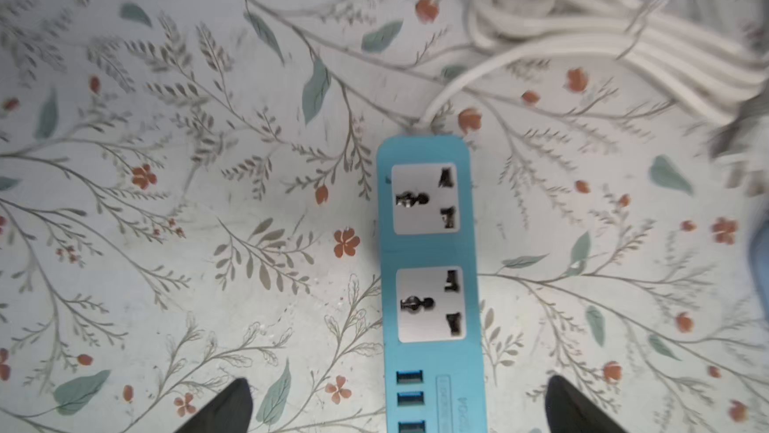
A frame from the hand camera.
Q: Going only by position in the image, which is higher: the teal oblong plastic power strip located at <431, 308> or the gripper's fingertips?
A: The teal oblong plastic power strip located at <431, 308>
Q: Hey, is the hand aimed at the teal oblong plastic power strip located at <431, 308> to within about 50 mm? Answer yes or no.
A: Yes
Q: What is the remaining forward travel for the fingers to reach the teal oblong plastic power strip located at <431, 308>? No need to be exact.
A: Approx. 52 mm
